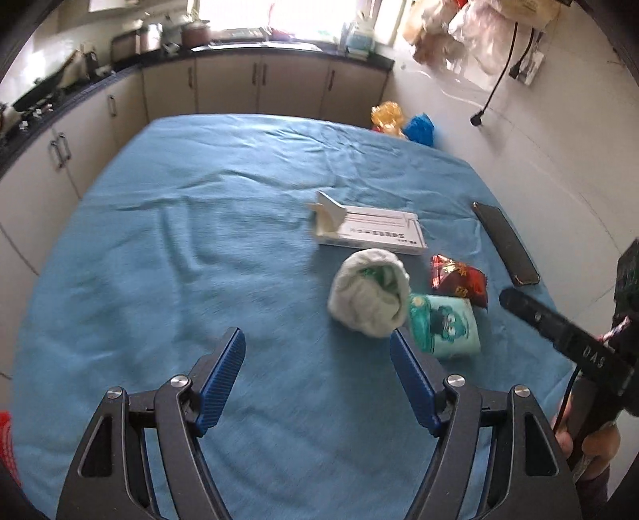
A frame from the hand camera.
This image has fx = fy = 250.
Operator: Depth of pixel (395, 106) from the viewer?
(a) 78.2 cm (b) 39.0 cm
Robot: a
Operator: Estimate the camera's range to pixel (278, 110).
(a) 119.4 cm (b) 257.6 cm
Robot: a
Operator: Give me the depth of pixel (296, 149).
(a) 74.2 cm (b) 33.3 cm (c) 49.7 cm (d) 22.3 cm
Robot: b
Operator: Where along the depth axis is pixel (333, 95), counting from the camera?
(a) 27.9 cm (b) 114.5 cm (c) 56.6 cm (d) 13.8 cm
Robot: b
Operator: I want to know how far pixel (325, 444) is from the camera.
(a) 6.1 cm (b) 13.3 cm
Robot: b
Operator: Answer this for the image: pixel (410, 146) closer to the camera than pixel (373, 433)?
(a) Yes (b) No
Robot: b
